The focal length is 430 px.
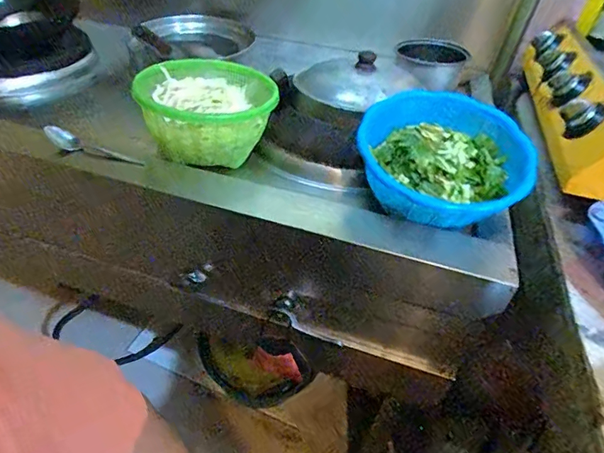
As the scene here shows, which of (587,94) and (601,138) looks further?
(587,94)

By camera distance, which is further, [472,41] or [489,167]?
[472,41]

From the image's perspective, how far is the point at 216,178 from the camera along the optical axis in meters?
0.689

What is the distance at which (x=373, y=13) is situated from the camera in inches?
70.95

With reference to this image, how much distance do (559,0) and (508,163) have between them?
52.1 centimetres

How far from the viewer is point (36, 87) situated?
87.4 cm

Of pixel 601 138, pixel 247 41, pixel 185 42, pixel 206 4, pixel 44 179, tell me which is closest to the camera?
pixel 601 138

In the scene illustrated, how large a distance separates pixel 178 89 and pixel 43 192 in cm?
28.1

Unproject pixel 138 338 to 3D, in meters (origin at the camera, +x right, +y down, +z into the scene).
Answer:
(-0.479, 0.327, 1.208)

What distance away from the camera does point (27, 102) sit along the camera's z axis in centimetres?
90.6

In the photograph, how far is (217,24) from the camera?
1121 mm

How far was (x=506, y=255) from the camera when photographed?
565 millimetres

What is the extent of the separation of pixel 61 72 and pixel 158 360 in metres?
0.789

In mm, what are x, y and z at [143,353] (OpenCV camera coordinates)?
(-466, 372, 1218)

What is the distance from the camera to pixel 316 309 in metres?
0.708

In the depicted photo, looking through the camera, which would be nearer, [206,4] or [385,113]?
[385,113]

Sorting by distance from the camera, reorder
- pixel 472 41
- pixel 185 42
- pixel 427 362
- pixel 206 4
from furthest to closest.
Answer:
pixel 472 41 > pixel 206 4 > pixel 185 42 > pixel 427 362

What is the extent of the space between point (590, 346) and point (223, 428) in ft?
3.189

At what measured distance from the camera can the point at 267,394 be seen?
112.2cm

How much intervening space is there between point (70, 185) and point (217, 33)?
2.256 ft

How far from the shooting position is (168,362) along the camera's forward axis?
119.6cm

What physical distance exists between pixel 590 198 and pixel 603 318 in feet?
0.551

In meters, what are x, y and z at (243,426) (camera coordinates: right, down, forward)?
(-0.164, 0.549, 1.167)
